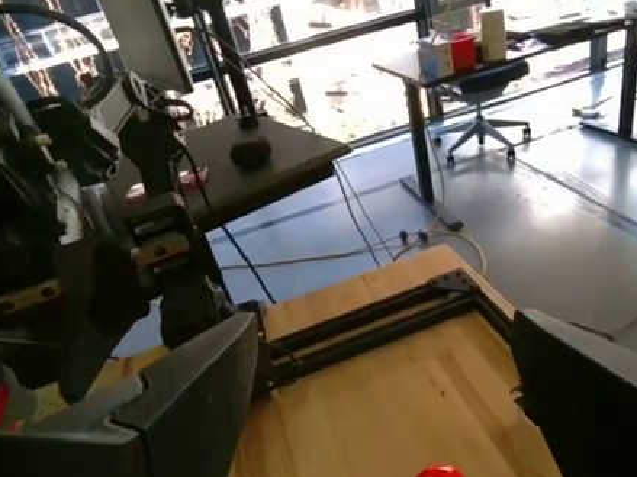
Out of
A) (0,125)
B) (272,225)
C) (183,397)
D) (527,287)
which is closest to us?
(183,397)

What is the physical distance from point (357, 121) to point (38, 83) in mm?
2222

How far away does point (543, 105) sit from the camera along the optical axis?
3.552 meters

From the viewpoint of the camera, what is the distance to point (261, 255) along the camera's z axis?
107.72 inches

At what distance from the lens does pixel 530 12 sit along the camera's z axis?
11.287 feet

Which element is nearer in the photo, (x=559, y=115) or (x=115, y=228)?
(x=115, y=228)

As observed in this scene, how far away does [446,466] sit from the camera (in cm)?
47.8

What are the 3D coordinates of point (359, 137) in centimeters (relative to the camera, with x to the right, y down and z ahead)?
(33.2, -81.5, 378.4)

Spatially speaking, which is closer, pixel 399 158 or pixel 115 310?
pixel 115 310

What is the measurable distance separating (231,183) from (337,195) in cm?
226.6

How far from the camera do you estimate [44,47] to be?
312.7 centimetres

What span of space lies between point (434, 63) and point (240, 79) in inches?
44.85

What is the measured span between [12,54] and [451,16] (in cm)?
295.6

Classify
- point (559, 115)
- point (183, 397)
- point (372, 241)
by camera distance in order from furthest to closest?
point (559, 115) → point (372, 241) → point (183, 397)

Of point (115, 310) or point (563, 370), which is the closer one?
point (563, 370)

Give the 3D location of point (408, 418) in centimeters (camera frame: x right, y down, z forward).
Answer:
(10.7, 21.3, 54.5)

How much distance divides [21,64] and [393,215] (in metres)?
2.580

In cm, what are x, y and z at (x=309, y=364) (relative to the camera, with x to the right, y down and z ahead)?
(-1.1, 17.5, 65.1)

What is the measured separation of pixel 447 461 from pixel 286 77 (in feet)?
11.148

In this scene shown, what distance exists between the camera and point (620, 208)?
2286 millimetres

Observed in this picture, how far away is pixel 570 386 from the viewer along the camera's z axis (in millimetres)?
80

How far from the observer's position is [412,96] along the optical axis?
2.473 meters

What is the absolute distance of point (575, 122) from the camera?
3.300 metres
